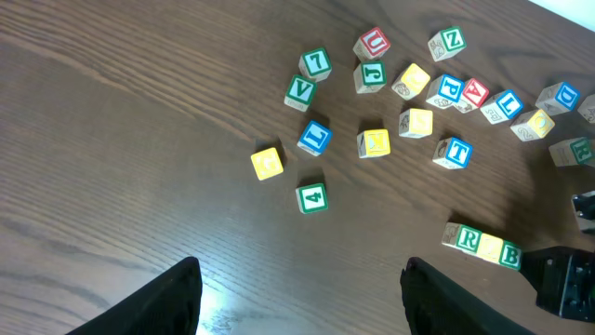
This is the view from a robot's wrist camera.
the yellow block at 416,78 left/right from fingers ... right: 14.6cm
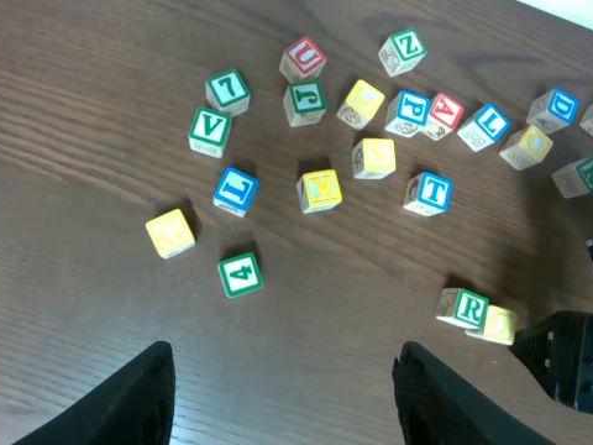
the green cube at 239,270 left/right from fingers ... left: 3.5cm
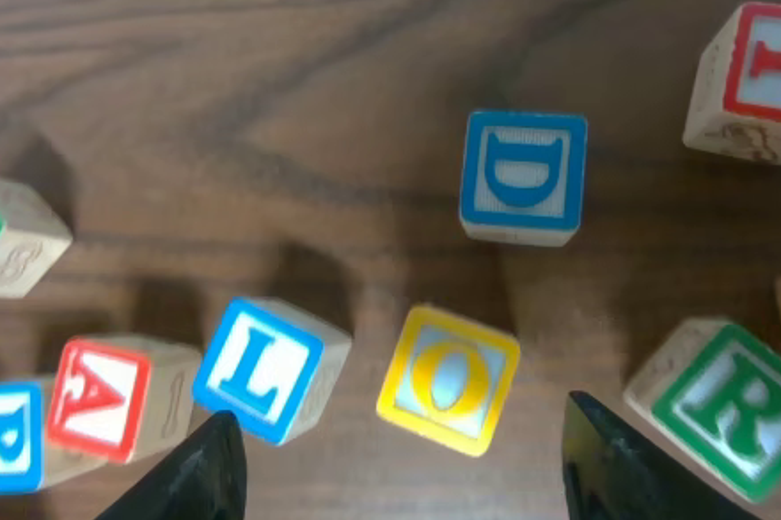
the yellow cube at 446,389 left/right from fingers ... right: 1.5cm
